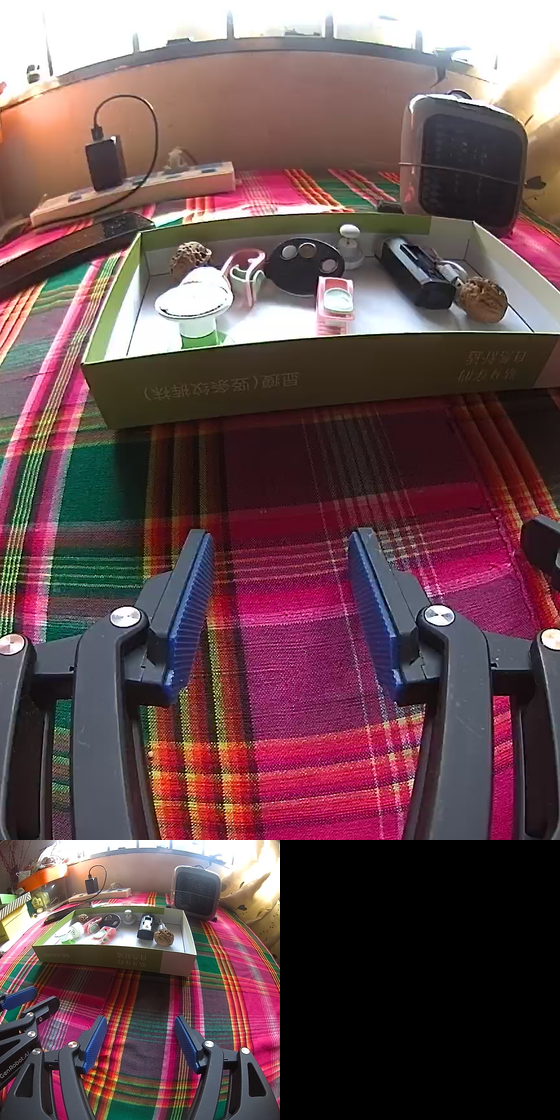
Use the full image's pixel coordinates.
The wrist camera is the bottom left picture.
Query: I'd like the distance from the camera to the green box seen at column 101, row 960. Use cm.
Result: Roughly 16.0 cm.
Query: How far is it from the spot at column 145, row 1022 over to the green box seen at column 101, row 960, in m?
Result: My estimate is 0.091 m.
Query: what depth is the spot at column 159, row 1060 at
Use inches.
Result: 3.9 in from the camera.
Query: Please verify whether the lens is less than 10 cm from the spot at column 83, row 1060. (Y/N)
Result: Y.
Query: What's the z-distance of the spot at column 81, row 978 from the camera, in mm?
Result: Its depth is about 162 mm.
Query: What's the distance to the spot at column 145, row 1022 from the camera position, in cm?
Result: Around 12.4 cm.
